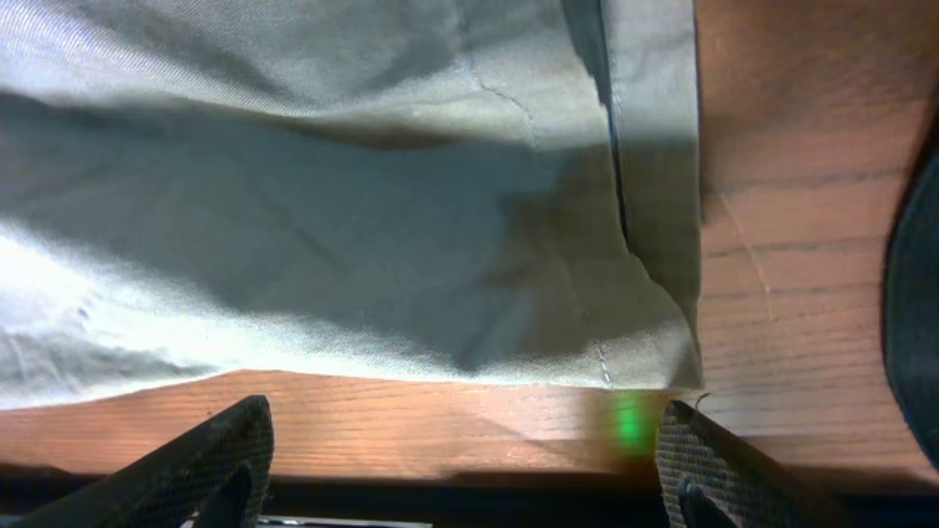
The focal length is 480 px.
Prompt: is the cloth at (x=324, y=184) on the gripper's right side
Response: No.

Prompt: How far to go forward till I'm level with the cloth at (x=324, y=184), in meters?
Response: Approx. 0.060 meters.

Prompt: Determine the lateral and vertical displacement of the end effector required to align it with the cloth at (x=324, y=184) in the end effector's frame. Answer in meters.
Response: Left 0.040 meters and up 0.035 meters.

